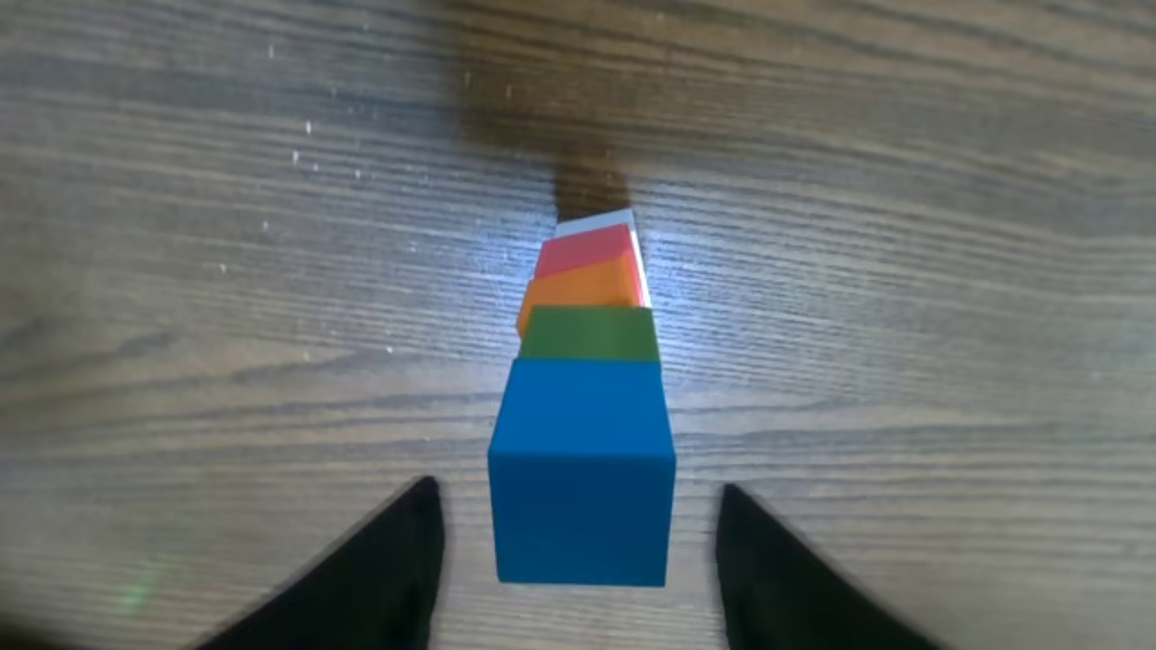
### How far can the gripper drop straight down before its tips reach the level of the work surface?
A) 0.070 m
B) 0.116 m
B) 0.116 m

